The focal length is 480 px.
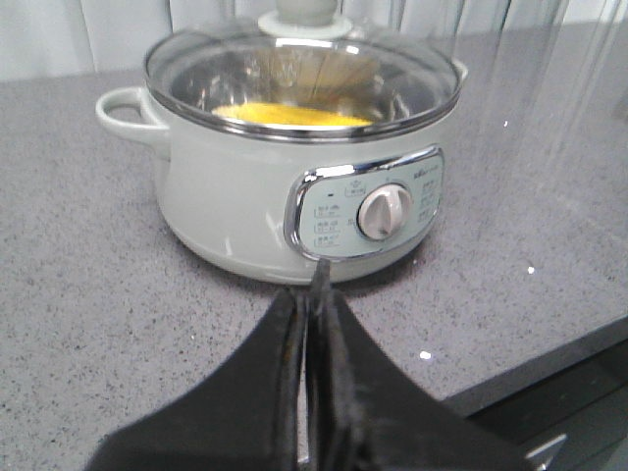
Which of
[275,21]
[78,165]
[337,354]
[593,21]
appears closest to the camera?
[337,354]

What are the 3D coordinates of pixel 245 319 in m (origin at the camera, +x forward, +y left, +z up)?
(0.345, 0.049, -0.076)

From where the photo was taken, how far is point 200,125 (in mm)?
299

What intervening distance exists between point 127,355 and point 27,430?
0.215 ft

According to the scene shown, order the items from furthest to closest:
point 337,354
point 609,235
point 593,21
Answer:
point 593,21 → point 609,235 → point 337,354

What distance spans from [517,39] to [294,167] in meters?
0.839

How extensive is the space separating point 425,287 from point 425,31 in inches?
26.83

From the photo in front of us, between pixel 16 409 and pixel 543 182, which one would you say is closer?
pixel 16 409

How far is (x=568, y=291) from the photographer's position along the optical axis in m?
0.385

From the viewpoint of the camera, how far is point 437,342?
1.106 ft

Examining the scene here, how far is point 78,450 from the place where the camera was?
0.867 feet

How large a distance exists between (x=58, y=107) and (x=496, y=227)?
1.768 feet

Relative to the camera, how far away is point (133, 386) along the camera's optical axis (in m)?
0.298

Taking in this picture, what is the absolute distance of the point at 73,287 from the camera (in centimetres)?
36.3

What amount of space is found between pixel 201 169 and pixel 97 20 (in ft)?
1.598

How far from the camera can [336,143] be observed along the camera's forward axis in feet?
0.945

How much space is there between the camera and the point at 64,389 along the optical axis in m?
0.294

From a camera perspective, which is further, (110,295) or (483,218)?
(483,218)

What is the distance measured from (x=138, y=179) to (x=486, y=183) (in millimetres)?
361

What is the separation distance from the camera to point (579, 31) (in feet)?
3.354

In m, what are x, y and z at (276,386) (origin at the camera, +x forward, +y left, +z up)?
(0.075, 0.006, -0.027)

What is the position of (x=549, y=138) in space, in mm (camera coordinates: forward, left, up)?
(605, -294, 94)

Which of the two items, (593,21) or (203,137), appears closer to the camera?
(203,137)
